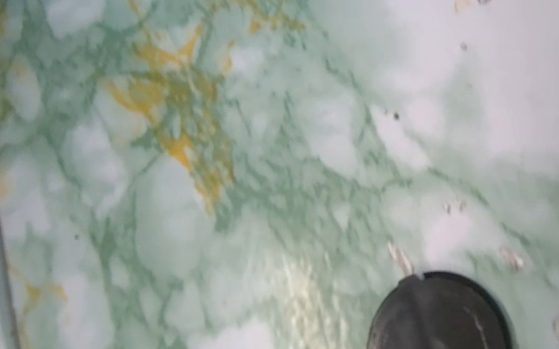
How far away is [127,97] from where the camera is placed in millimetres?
156

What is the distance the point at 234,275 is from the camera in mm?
124

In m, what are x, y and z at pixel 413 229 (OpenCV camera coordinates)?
(0.035, 0.013, 0.106)

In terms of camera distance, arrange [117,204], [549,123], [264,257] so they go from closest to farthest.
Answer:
[549,123]
[264,257]
[117,204]

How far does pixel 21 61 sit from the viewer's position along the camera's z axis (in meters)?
0.177

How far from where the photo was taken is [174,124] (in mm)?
146

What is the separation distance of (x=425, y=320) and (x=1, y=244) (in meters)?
0.129

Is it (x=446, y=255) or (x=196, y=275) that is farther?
(x=196, y=275)

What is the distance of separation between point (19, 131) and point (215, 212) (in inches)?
2.90

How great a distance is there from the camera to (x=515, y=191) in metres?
0.097

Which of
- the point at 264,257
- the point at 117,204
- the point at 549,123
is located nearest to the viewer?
the point at 549,123

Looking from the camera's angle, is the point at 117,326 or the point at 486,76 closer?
the point at 486,76

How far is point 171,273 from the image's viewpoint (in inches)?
5.19

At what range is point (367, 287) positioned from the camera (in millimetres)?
107

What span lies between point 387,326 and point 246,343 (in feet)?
0.127

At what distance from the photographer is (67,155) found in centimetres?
15.8

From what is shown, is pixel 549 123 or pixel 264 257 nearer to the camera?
pixel 549 123

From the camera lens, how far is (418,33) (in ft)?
0.396

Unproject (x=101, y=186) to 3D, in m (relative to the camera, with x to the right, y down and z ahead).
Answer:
(-0.048, 0.004, 0.150)

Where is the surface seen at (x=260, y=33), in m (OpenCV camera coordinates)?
(-0.004, -0.041, 0.143)

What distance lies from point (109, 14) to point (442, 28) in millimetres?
111

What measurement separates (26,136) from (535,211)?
15.6 cm

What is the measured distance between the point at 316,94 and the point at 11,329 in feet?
0.343
